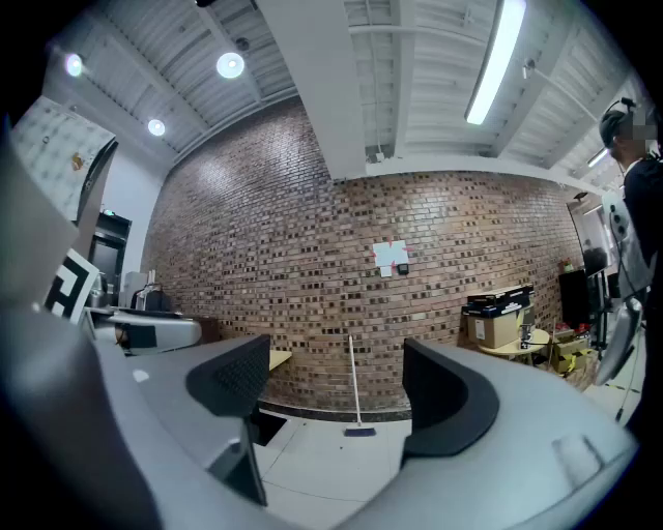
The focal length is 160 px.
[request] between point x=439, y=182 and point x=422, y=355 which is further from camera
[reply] point x=439, y=182
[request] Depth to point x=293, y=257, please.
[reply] 5ft
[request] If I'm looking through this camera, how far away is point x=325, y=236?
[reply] 5ft
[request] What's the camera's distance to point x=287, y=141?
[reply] 7ft
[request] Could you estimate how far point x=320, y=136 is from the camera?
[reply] 4ft
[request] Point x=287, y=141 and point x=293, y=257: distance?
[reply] 6ft
